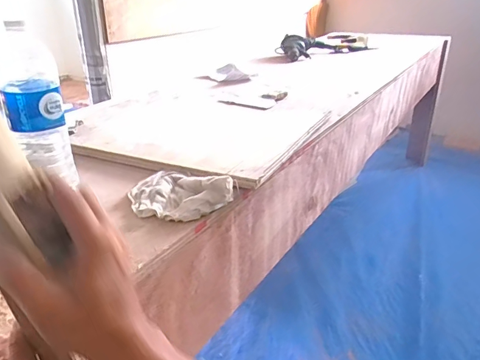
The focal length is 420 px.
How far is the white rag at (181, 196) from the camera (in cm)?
60.7
